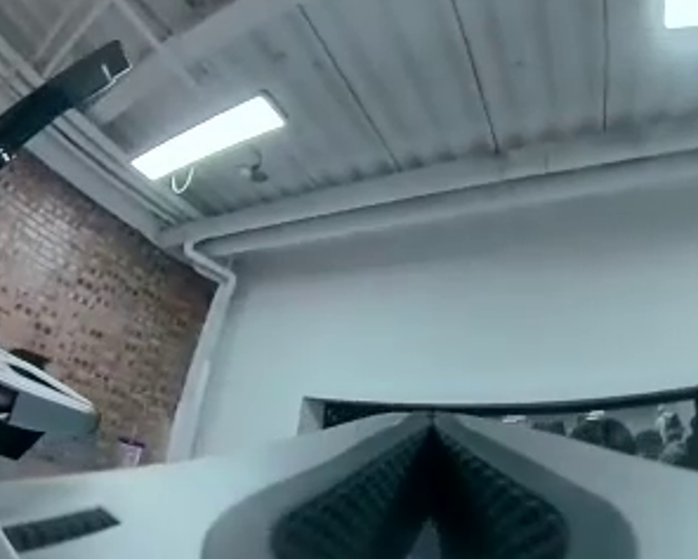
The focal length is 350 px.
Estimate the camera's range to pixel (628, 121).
147.2 centimeters.
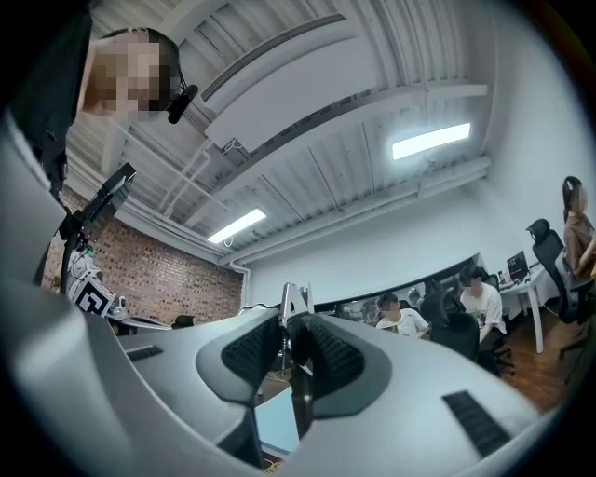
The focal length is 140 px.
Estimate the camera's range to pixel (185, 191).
165.8 centimeters.
